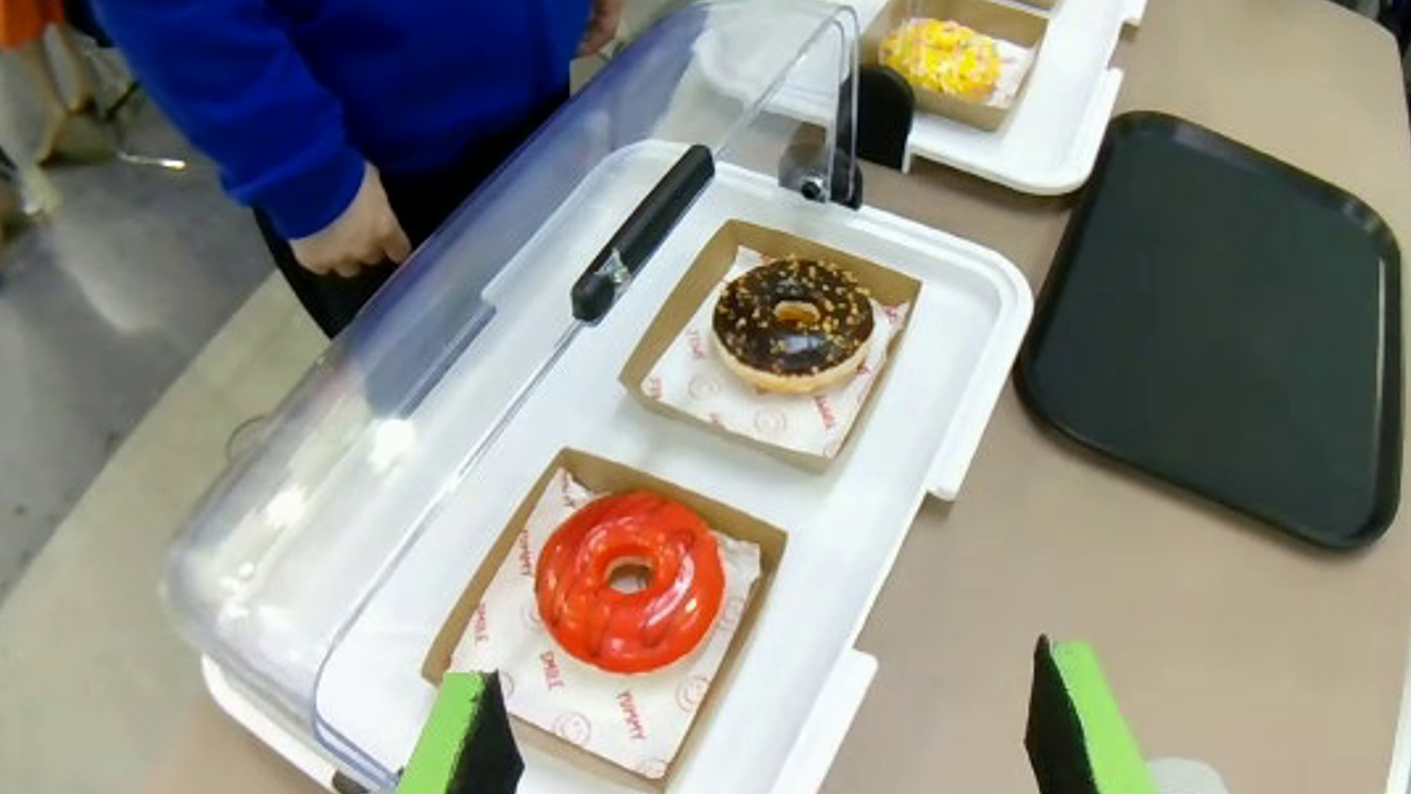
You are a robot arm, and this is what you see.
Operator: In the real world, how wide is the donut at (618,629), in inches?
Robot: 3.6 inches.
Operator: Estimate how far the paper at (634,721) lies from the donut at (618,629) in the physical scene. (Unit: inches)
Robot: 1.9 inches.
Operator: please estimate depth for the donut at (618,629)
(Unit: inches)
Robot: 17.0 inches.
